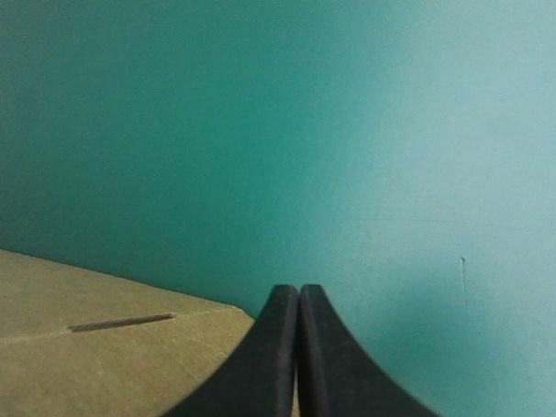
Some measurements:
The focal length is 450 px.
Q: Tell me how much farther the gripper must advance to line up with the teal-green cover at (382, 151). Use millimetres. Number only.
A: 157
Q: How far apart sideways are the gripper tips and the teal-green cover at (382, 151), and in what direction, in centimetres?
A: 5.1 right
